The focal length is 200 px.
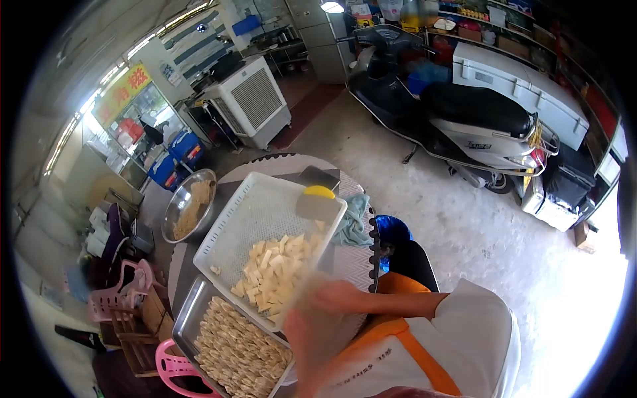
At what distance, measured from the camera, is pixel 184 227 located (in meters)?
0.815

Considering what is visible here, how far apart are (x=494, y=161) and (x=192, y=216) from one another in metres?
1.580

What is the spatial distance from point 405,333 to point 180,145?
7.865 ft

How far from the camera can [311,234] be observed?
65.4cm

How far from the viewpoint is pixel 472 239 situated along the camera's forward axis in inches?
42.56

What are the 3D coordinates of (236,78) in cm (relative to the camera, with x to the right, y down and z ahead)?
(-75.4, -115.4, 140.0)

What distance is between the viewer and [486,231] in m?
1.054

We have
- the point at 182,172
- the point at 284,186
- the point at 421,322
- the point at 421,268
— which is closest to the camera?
the point at 421,322

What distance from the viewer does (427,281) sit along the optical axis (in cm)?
58.7

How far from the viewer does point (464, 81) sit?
964mm

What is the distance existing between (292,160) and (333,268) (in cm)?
49.9

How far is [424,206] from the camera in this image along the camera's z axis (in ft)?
4.370

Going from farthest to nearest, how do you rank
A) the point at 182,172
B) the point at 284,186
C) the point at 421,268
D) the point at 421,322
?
the point at 182,172, the point at 284,186, the point at 421,268, the point at 421,322

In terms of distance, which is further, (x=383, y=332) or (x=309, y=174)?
(x=309, y=174)

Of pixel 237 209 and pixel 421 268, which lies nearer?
pixel 421 268

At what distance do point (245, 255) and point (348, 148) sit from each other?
1490 mm

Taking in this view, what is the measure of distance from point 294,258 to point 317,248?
0.077m

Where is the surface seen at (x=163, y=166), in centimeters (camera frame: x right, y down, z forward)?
(-166.3, -45.5, 162.6)

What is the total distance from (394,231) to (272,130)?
1586mm

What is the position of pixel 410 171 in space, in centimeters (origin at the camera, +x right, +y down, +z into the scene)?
(70.7, -30.4, 151.1)

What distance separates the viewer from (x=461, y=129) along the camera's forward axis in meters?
0.882

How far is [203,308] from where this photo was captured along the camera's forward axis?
2.063 ft
